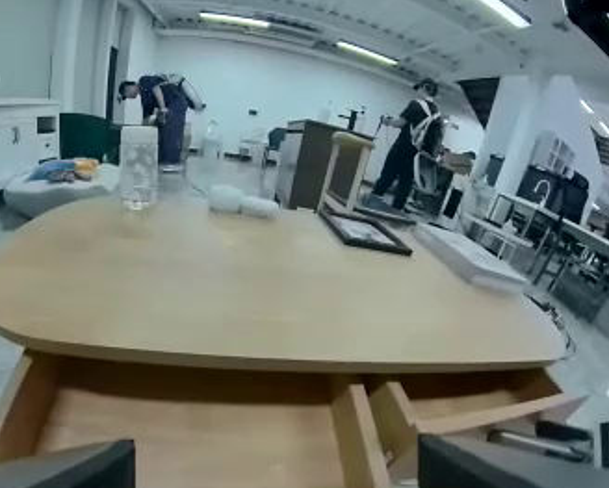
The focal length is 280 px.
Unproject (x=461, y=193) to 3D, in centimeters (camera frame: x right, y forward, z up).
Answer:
(229.2, 395.5, 80.2)

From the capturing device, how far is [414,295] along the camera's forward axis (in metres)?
0.398

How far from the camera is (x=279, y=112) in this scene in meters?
5.560

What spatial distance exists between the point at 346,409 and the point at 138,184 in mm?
489

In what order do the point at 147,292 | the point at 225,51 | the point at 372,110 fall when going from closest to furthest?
the point at 147,292, the point at 225,51, the point at 372,110

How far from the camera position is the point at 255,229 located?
1.657 ft

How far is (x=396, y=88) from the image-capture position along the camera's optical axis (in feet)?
18.146

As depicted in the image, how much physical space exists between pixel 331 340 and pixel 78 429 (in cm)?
27.4

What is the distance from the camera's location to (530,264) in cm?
319.7

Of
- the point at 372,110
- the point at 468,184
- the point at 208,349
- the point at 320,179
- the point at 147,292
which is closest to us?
the point at 208,349

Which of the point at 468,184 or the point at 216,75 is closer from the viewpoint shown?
the point at 468,184

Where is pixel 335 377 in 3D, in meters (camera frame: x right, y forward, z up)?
(0.037, 0.292, -0.150)

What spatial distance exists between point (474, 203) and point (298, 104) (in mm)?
3733

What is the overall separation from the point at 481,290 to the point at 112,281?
2.002ft

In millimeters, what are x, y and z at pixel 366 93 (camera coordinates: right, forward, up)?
(1265, 5550, 3073)

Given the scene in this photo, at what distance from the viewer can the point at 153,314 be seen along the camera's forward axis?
8.89 inches

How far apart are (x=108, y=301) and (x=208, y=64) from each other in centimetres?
622.4

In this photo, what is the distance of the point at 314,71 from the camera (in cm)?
531.7

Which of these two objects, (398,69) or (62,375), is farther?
(398,69)

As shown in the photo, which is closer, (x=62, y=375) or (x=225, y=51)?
(x=62, y=375)

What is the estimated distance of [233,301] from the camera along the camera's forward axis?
27.6 cm

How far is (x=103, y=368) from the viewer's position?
0.825 feet

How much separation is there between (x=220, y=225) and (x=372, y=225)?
40.5cm
